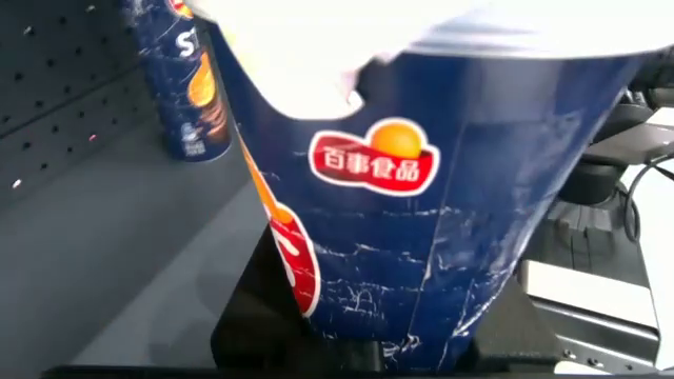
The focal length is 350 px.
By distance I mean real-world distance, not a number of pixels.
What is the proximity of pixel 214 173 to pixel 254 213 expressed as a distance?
6.4 centimetres

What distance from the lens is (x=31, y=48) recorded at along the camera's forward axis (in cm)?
26.1

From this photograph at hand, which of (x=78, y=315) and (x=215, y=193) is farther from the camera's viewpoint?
(x=215, y=193)

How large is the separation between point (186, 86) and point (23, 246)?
17.4cm

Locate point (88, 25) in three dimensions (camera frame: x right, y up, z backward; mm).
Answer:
(-210, 144, -290)

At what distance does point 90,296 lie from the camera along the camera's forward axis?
23.5 centimetres

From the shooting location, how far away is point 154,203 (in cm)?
30.1

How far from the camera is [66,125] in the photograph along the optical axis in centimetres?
30.6

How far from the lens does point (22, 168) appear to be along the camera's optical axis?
0.942 feet

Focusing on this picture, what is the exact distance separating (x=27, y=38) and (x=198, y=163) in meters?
0.154

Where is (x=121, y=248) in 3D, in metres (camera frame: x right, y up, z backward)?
(-0.165, -0.042, -0.264)

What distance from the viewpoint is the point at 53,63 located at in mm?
279

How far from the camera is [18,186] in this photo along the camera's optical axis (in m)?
0.288

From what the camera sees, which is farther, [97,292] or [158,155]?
[158,155]

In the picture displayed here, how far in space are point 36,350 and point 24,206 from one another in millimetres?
142

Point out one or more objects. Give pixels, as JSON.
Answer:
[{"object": "held can", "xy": [421, 211]}]

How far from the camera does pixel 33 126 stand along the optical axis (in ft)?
0.926
